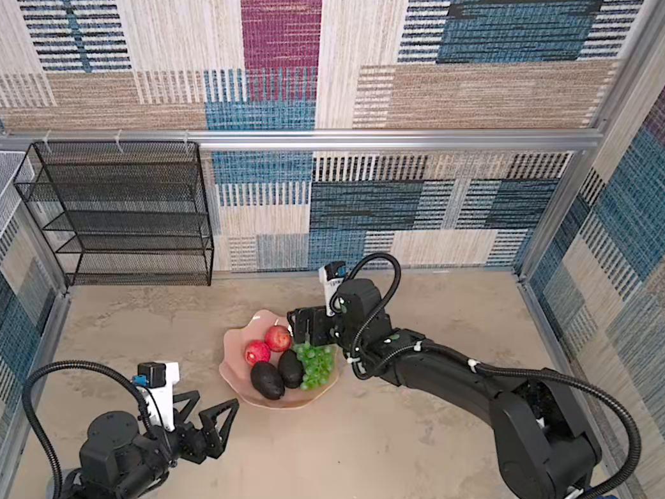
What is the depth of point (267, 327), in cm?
106.7
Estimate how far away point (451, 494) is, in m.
0.885
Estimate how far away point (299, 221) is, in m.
1.161
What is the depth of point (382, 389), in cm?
102.6
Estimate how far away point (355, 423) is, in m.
0.971
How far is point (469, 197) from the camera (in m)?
1.117
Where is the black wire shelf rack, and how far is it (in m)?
(106, 213), 1.124 m
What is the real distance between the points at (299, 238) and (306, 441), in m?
0.508
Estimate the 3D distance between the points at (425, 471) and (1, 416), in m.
0.858
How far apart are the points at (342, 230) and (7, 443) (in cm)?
88.2
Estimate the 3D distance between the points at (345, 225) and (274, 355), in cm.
36.9
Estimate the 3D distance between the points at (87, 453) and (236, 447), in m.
0.440
